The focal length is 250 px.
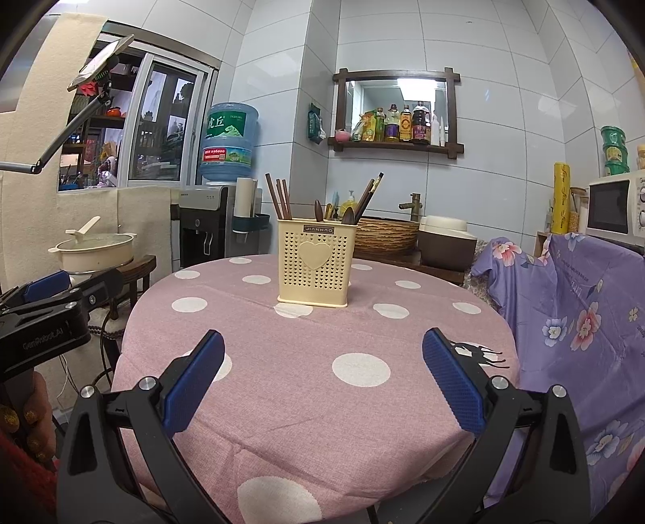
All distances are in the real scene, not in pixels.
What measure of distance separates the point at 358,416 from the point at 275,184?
43.43 inches

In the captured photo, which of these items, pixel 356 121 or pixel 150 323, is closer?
pixel 150 323

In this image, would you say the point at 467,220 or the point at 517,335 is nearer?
the point at 517,335

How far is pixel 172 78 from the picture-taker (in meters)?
0.877

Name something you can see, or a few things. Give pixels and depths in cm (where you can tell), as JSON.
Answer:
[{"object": "holder", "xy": [317, 264], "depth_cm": 44.1}, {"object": "shelf", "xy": [397, 147], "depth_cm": 121.6}, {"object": "purple flowered cloth", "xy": [573, 306]}, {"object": "microwave", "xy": [617, 204]}]

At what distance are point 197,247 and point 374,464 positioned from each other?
1.162 metres

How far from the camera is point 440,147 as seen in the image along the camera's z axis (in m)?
1.076

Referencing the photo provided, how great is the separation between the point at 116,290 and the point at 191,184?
126.6cm

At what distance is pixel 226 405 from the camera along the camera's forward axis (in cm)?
19.4

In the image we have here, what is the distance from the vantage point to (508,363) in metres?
0.264

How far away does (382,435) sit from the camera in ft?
0.572

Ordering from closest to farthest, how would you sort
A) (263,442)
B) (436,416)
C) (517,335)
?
(263,442) → (436,416) → (517,335)

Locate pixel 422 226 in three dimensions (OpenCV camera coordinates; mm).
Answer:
(365, -126, 862)

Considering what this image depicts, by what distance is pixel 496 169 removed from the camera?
3.369 ft

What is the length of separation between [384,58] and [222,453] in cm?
178.7

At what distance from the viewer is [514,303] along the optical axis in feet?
2.144

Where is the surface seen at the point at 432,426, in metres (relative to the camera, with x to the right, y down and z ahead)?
(0.103, 0.157, 0.179)

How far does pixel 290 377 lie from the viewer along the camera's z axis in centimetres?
25.1
